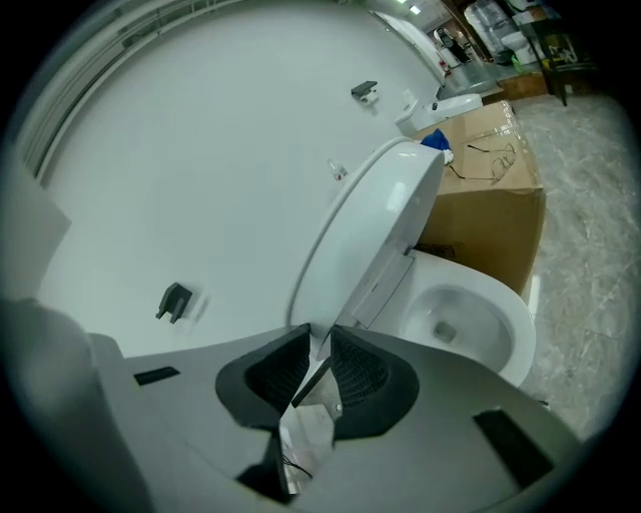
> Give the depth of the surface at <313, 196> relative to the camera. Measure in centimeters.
75 cm
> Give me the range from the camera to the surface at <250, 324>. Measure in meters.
0.69 m
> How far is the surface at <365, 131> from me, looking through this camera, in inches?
33 in
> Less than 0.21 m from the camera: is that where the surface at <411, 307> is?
no
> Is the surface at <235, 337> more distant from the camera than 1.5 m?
no
